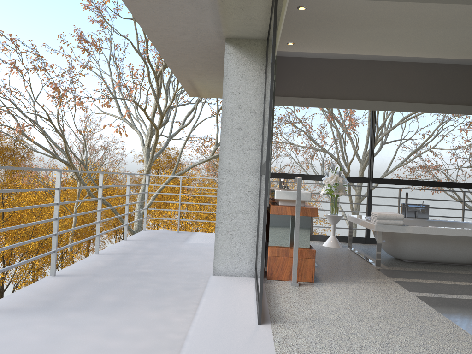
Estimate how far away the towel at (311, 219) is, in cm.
488.1
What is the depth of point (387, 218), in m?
4.822
